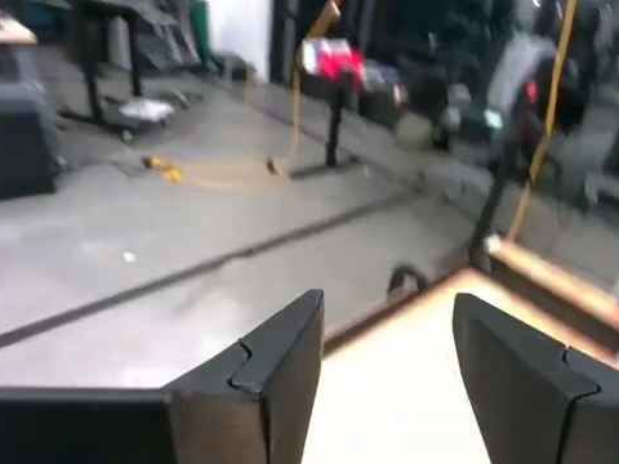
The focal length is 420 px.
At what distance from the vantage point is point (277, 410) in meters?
0.06

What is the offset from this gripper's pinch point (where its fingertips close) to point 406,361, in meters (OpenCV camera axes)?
(0.129, 0.178, 0.516)

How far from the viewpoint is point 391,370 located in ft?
1.99

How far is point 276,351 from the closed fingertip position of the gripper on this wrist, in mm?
45

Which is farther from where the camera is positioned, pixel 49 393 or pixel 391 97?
pixel 391 97

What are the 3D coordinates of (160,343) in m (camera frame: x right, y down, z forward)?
(-0.590, 0.447, 1.722)

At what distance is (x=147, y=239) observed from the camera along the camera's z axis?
91.40 inches

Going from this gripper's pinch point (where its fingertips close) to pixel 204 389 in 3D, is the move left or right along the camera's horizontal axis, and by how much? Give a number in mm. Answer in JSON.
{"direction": "left", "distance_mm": 35}

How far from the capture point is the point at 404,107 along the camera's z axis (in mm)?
2332

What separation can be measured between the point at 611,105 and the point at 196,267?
299.1 centimetres

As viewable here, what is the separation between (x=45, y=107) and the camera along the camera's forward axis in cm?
248.3

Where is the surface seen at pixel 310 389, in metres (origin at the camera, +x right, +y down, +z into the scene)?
(0.000, 0.033, 0.087)

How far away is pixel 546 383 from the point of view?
0.198 ft

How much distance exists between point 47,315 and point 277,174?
1812 mm

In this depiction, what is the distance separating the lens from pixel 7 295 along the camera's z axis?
6.153ft

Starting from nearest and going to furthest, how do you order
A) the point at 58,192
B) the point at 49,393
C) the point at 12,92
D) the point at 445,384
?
the point at 49,393, the point at 445,384, the point at 12,92, the point at 58,192

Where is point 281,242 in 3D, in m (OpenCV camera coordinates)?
(-0.152, 0.064, 2.423)

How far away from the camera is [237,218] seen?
2.60 metres

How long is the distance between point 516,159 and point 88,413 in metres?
2.48

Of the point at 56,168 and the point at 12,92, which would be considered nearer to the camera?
the point at 12,92

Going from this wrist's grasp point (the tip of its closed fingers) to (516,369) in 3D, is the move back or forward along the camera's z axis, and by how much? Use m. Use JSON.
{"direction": "back", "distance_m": 0.038}

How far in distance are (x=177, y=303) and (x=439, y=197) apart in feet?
6.87

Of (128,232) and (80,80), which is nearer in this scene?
(128,232)

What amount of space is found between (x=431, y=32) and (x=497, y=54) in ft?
2.14

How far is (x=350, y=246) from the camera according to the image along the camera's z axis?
8.041 feet

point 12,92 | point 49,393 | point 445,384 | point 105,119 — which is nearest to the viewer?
point 49,393

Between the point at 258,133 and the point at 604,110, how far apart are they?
9.172ft
